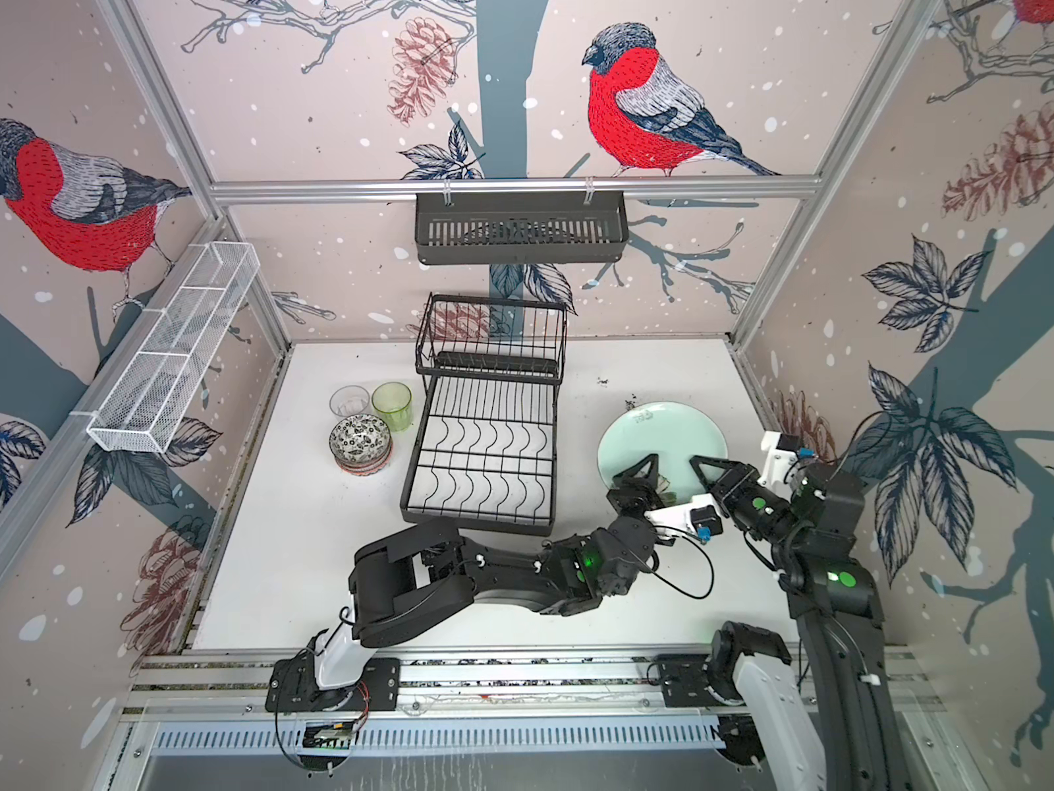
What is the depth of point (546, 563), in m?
0.599
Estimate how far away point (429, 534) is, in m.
0.502
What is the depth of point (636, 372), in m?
1.173
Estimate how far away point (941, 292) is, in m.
0.696
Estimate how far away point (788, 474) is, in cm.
63.9
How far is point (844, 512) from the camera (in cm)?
53.1
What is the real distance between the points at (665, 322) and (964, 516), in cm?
70.6
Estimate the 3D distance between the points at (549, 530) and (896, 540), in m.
0.569
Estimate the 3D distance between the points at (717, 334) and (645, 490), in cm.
79.4
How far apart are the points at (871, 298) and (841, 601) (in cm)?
56.7
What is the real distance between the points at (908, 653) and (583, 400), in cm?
69.7
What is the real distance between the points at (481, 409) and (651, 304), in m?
0.522
